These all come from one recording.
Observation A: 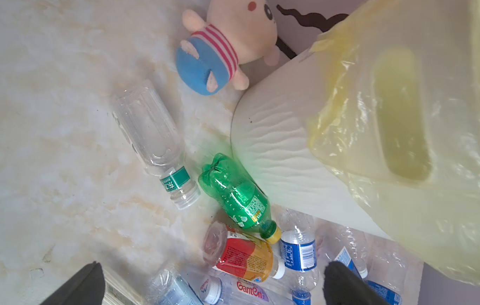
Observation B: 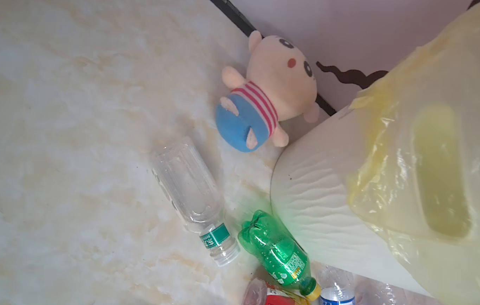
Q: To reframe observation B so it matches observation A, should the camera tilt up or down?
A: down
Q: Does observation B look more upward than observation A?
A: yes
